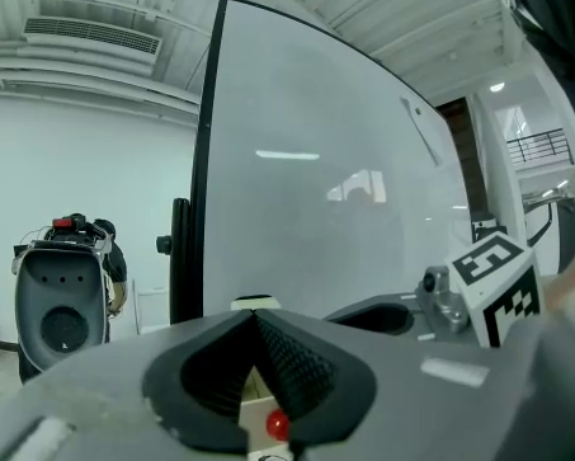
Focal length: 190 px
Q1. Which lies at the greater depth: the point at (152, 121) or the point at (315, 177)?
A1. point at (152, 121)

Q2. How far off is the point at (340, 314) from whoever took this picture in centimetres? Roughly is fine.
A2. 19

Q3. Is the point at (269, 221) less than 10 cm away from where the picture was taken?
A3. no

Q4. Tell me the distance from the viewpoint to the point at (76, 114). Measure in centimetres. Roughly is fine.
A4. 102

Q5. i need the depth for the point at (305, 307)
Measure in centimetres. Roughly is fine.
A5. 30

